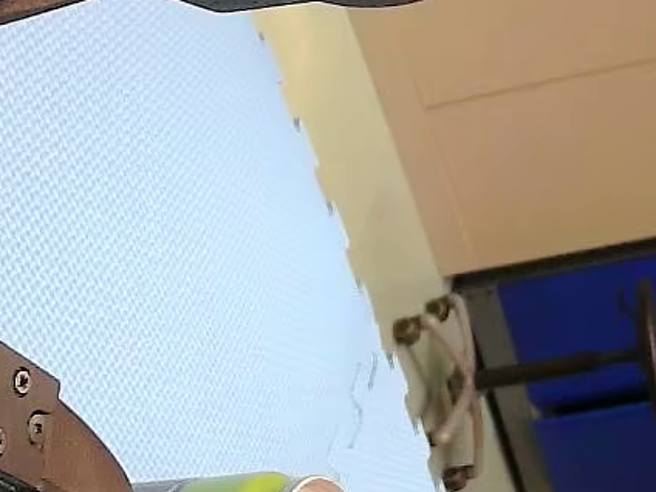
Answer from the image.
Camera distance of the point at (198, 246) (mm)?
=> 494 millimeters
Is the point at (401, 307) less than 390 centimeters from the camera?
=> yes
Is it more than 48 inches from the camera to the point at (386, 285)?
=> yes
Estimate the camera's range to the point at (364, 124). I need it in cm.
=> 256.1 centimeters
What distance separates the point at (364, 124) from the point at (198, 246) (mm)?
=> 2093 millimeters
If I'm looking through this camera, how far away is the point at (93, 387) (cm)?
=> 39.2 centimeters
